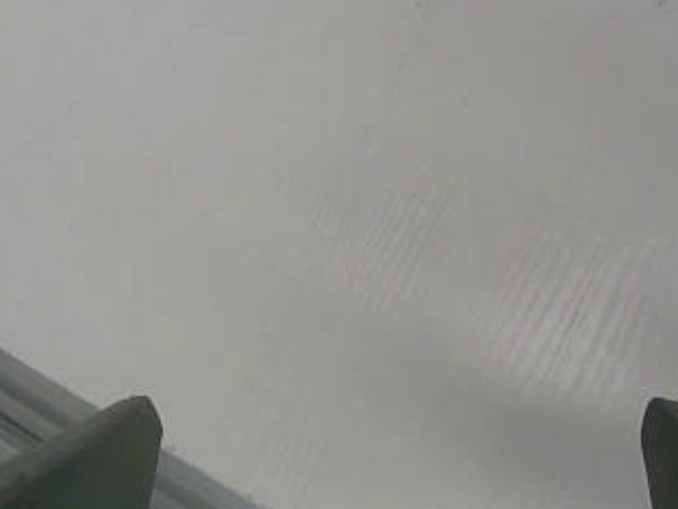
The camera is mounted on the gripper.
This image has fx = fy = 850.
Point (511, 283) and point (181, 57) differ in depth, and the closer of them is point (511, 283).
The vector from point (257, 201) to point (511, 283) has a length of 4.7 inches.
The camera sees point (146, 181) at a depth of 16.0 inches.
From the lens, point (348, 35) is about 14.9 inches away.
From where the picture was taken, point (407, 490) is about 13.5 inches away.
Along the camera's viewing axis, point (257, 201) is 15.1 inches out.
